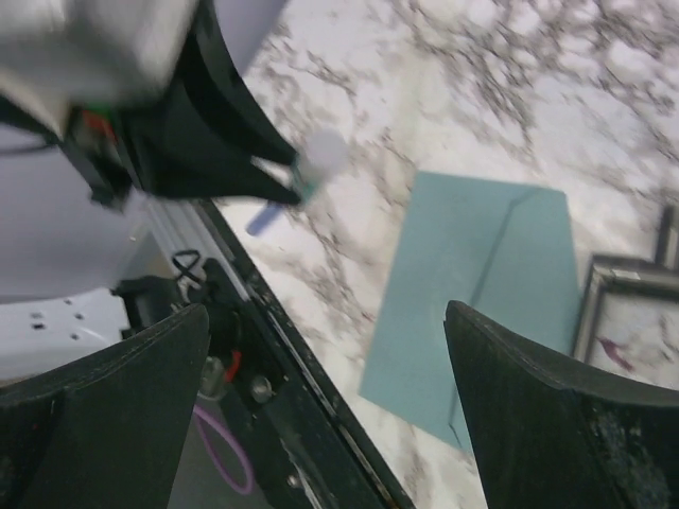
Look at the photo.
Is pixel (560, 255) less than 200mm away from where the picture was taken?
a. Yes
b. No
b
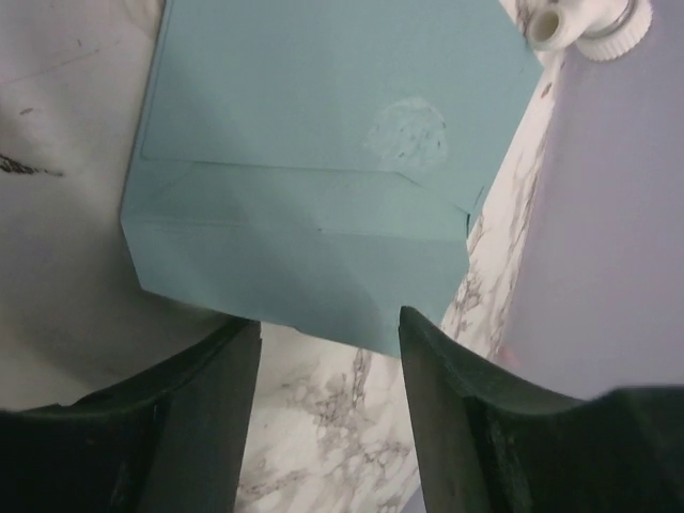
Is pixel (607, 220) less than 600mm away from where the picture was taken?
a. Yes
b. No
a
